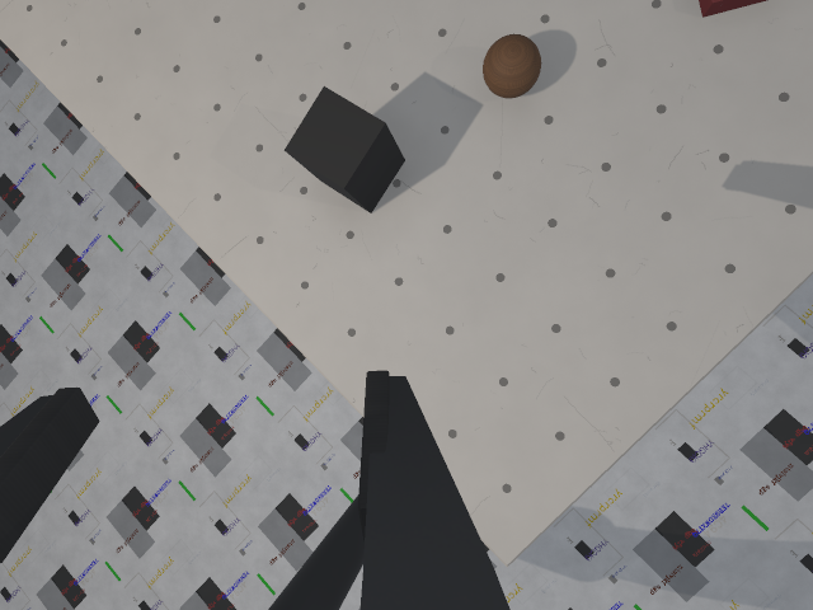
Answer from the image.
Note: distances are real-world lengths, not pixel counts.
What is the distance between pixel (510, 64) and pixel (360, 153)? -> 125 mm
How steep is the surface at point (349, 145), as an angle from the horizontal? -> 0°
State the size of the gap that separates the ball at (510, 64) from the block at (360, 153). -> 81 mm
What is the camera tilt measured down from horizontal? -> 79°
